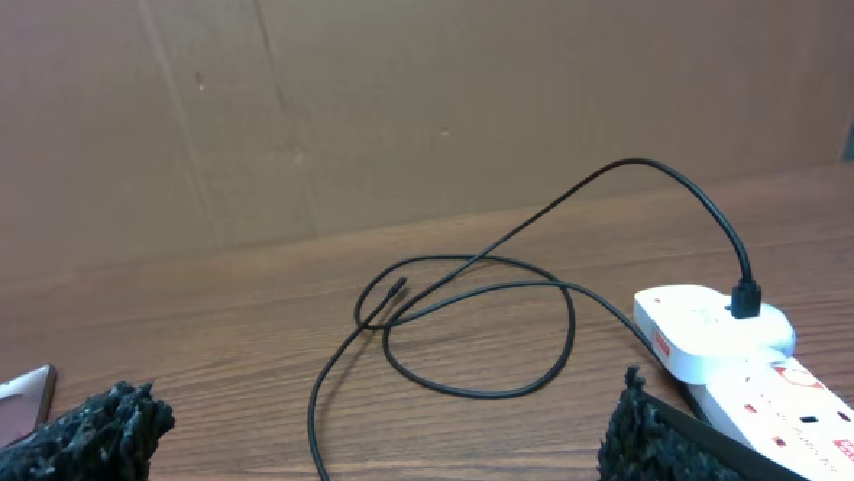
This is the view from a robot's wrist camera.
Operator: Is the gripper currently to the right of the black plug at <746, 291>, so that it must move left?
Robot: No
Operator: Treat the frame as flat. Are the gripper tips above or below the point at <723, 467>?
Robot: Above
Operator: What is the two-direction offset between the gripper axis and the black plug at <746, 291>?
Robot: Right by 21.5 centimeters; down by 7.4 centimeters
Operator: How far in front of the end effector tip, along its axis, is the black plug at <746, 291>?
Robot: About 17.1 centimeters
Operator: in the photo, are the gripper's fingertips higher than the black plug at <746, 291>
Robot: No
